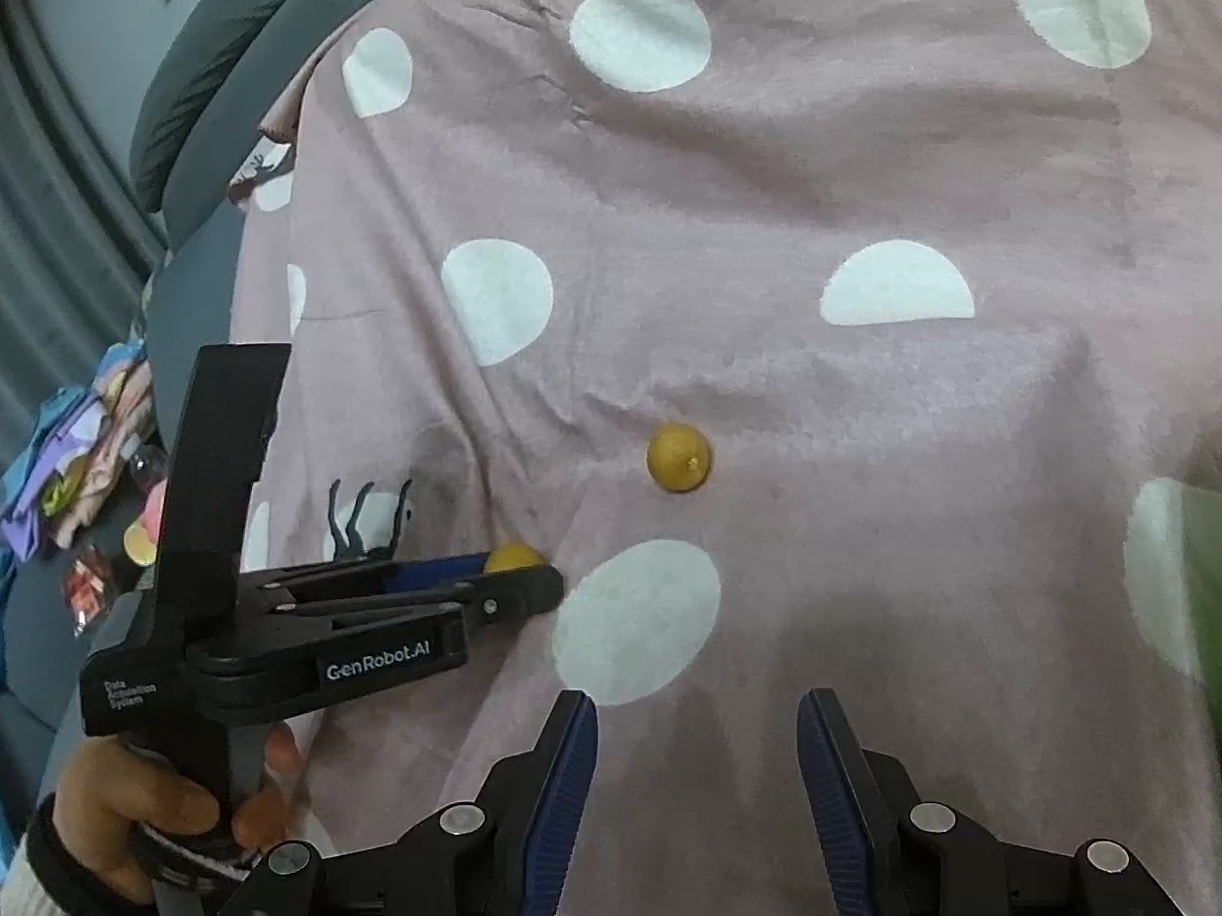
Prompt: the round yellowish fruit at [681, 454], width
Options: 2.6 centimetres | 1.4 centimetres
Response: 2.6 centimetres

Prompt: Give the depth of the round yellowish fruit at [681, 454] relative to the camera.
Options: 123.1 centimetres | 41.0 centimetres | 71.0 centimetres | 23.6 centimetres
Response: 23.6 centimetres

